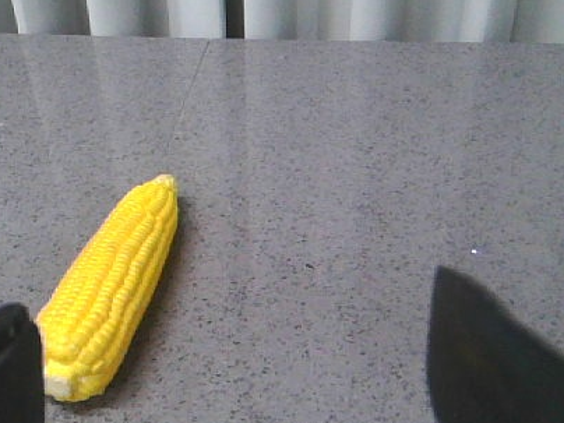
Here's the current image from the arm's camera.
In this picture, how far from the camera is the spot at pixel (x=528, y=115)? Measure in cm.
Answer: That's 60.6 centimetres.
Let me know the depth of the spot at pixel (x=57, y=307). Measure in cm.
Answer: 35.2 centimetres from the camera.
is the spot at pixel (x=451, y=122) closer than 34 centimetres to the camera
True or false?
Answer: false
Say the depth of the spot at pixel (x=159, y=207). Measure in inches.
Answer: The spot at pixel (x=159, y=207) sits about 17.0 inches away.
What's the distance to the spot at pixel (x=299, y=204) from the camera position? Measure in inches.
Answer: 19.7 inches from the camera.
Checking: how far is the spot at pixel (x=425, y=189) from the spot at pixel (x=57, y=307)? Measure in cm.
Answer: 28.4 centimetres or so.
